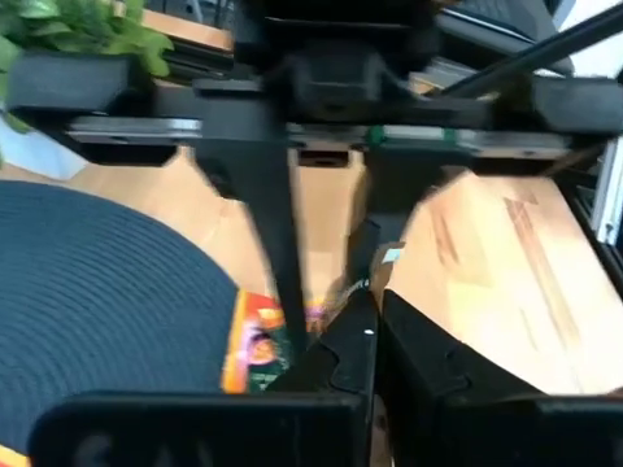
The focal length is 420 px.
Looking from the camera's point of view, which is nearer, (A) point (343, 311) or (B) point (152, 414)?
(B) point (152, 414)

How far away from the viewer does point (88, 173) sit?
339 millimetres

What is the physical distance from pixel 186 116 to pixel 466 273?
288mm

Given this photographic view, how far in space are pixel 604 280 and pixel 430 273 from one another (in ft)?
0.639

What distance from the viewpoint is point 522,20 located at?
2.394ft

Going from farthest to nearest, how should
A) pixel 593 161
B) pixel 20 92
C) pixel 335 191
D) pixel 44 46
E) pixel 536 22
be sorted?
1. pixel 536 22
2. pixel 593 161
3. pixel 335 191
4. pixel 44 46
5. pixel 20 92

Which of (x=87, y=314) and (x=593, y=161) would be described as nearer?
(x=87, y=314)

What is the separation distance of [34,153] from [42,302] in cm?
11.3

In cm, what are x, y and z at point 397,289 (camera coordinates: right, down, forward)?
(6.8, 4.4, 32.5)

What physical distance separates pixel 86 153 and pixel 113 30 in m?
0.170

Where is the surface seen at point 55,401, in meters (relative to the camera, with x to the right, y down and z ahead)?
(-0.130, 0.085, 0.217)

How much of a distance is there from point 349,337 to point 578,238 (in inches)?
18.06

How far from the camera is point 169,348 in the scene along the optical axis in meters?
0.250

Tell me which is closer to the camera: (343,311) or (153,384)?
(343,311)

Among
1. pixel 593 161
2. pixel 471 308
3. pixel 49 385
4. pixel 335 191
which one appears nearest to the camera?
pixel 49 385

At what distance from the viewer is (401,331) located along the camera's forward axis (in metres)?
0.078

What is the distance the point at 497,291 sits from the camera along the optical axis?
350 mm

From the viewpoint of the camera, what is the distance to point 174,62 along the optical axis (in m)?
0.466

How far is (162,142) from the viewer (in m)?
0.145

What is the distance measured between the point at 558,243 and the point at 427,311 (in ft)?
0.673

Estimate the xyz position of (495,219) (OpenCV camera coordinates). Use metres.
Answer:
(0.190, -0.014, 0.424)

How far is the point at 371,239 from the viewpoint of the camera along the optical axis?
0.134 meters

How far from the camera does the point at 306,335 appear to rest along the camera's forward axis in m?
0.137
